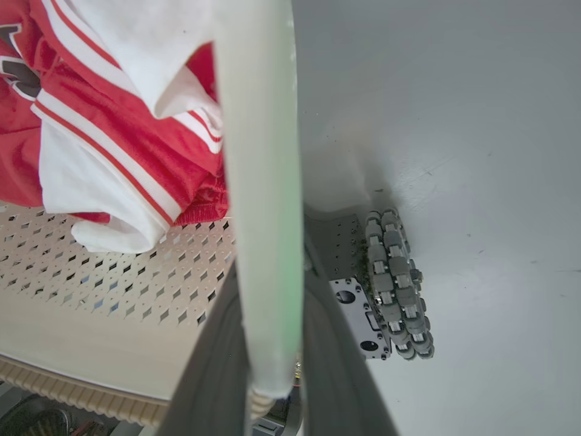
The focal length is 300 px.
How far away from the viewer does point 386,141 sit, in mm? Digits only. 419
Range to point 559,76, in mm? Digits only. 348
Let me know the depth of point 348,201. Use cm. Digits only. 47.6
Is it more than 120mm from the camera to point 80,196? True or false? true
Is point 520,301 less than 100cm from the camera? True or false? true
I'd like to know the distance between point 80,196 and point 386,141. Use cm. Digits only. 36.8
